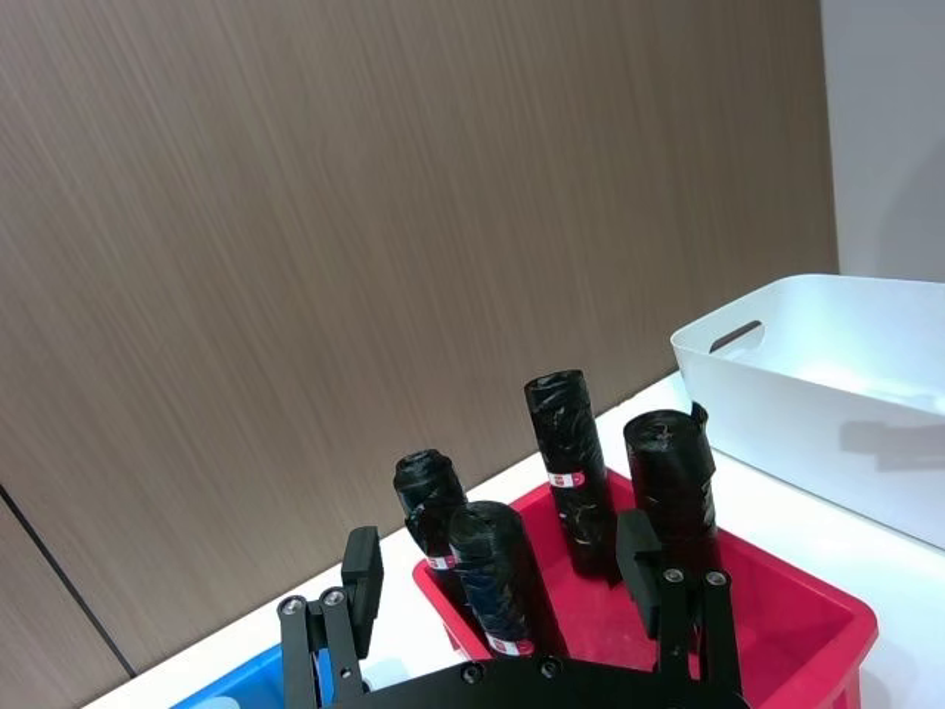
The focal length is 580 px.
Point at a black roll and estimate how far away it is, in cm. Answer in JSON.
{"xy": [558, 399], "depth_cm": 41.8}
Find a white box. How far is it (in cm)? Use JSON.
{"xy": [821, 395], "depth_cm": 41.7}
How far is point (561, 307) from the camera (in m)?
0.643
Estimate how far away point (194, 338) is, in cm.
48.4
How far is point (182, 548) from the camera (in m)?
0.506
